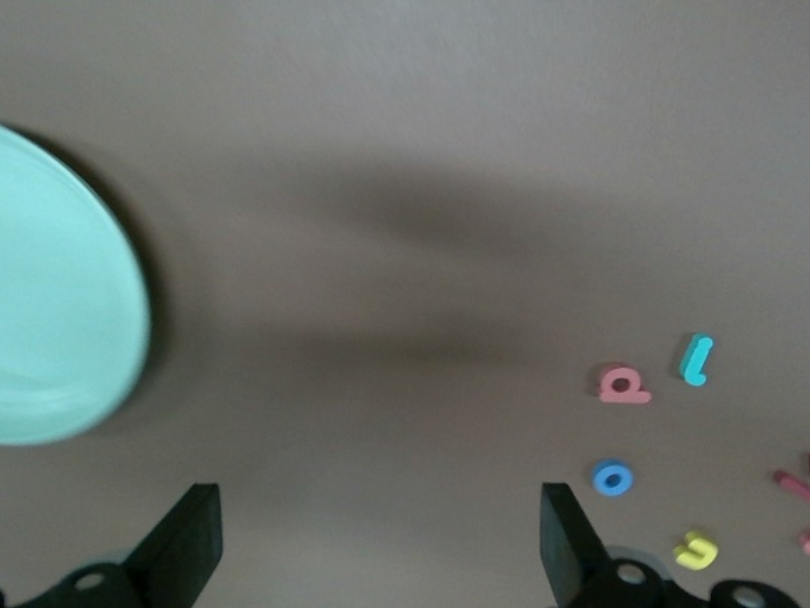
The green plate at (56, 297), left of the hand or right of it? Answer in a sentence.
With respect to the fingers, the green plate is located on the left.
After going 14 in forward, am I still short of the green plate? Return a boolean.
False
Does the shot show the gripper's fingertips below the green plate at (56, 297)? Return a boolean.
True.
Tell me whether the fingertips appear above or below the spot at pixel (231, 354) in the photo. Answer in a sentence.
In the photo, the fingertips are below the spot at pixel (231, 354).
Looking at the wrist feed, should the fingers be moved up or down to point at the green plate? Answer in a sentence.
Aiming the end effector at the green plate requires, in the camera image, a move up.
